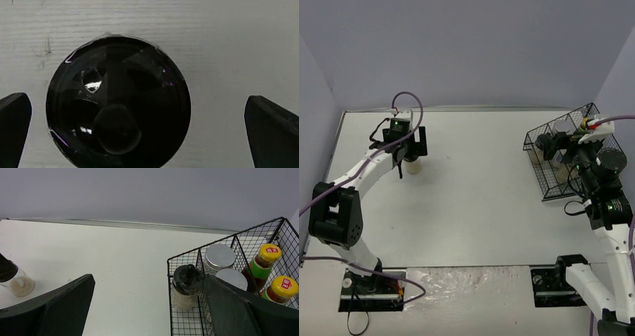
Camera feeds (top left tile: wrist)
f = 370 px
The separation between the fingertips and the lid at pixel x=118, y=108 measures 1.8 centimetres.
